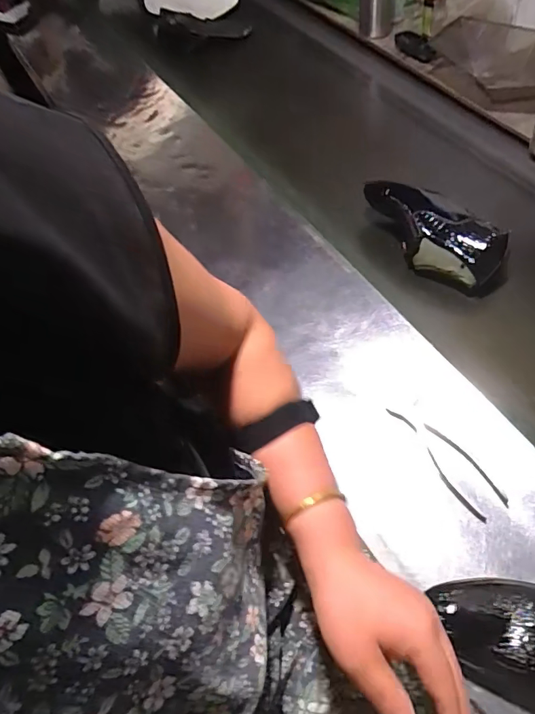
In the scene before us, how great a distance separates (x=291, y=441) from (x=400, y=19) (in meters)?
1.292

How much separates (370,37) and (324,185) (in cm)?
34.3

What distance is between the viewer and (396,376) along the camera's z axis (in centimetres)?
58.7

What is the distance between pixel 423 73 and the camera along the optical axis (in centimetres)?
106.0

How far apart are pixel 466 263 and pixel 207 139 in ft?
1.846

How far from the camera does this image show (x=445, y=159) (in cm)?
97.8

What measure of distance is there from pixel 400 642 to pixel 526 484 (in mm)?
282

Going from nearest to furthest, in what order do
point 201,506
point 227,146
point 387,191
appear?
point 201,506
point 387,191
point 227,146

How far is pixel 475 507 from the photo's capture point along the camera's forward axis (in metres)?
0.479

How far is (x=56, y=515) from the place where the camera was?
0.188 m

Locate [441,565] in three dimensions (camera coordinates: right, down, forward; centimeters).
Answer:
(18.2, 21.6, 45.3)

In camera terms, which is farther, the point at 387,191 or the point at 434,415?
the point at 387,191

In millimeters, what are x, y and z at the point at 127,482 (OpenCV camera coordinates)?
(-60, 57, 219)

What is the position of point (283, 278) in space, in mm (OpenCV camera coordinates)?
(32, -116, 722)

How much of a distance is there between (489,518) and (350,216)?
88.5cm

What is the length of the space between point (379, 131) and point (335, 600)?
1052 millimetres

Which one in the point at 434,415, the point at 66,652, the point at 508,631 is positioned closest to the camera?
the point at 66,652

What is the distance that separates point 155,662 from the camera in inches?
9.19

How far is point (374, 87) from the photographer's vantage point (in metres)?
1.103

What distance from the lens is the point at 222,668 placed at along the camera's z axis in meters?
0.269

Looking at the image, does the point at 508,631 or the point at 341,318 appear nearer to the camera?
the point at 508,631

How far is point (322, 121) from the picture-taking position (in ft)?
4.046
